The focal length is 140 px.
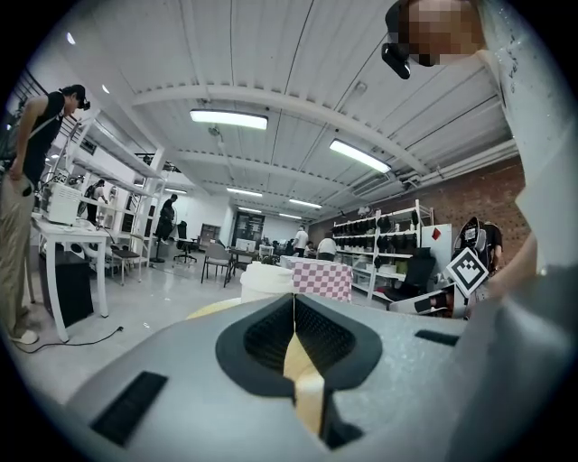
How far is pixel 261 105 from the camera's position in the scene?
1608 millimetres

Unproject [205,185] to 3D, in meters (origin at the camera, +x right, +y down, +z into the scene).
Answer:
(-3.108, -1.563, 4.332)

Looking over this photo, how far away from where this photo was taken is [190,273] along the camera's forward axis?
8.040 ft

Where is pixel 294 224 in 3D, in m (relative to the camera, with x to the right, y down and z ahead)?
(0.130, -0.163, 5.117)

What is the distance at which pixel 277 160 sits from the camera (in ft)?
10.165

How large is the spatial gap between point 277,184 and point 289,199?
0.654 meters

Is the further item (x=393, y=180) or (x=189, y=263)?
(x=189, y=263)

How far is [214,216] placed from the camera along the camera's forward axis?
14.539 feet

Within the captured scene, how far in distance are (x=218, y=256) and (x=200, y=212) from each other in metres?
3.087

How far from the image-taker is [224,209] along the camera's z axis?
14.887 feet

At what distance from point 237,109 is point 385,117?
7.436 feet

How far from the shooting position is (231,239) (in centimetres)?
471.8

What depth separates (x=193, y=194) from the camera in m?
4.300

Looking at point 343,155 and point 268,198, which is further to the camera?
point 268,198

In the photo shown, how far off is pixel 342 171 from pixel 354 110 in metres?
1.720

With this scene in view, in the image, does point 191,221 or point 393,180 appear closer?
point 393,180

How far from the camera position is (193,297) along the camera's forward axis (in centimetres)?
159.8

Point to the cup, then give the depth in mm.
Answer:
(267,279), 185 mm
